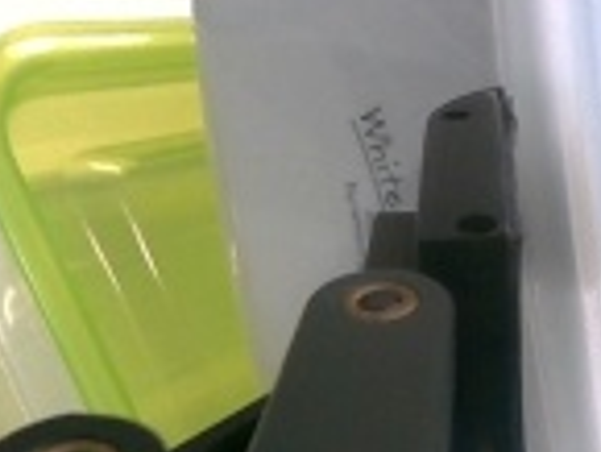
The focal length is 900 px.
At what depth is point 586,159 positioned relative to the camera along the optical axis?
0.358 ft

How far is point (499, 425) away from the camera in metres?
0.085

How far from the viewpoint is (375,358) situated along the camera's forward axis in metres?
0.070

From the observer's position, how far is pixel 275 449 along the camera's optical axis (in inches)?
2.46

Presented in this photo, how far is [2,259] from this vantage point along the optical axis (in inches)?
5.86

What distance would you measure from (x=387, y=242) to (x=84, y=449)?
37 millimetres

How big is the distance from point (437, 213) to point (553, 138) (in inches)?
1.24

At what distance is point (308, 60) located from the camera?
0.148 m

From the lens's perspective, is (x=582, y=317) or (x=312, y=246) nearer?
(x=582, y=317)

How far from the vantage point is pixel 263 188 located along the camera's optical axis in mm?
159

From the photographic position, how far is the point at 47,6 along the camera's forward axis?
0.773 ft

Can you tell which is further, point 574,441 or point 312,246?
point 312,246

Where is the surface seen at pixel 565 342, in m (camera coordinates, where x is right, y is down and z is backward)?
(0.034, 0.015, -0.111)

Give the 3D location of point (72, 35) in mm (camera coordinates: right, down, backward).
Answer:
(-38, -33, -166)

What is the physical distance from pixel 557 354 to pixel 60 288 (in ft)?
0.248

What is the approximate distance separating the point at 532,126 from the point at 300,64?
0.051 m

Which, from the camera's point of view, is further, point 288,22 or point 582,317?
point 288,22

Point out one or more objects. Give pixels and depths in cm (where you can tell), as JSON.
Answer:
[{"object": "green-lidded container", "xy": [97, 209]}, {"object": "white container", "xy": [346, 6], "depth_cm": 14.1}]
